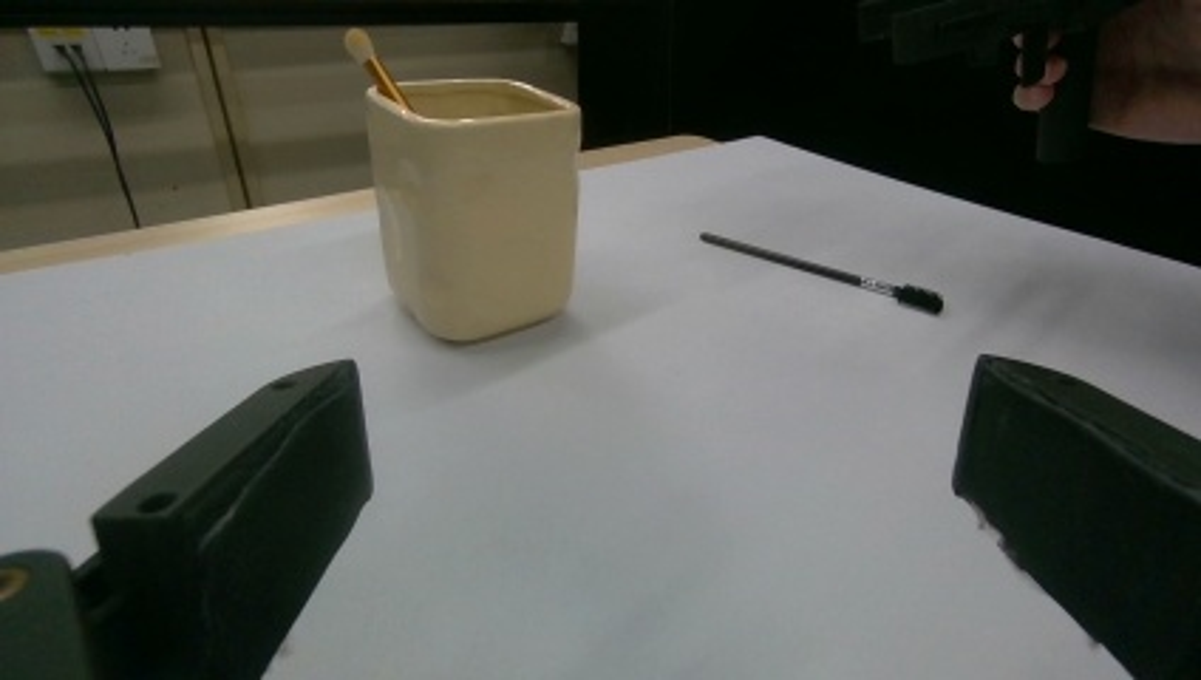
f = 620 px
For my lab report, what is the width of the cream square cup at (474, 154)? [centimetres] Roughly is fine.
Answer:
9
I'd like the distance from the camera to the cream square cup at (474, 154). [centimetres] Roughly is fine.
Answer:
25
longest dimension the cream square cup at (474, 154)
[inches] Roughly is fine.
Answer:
5
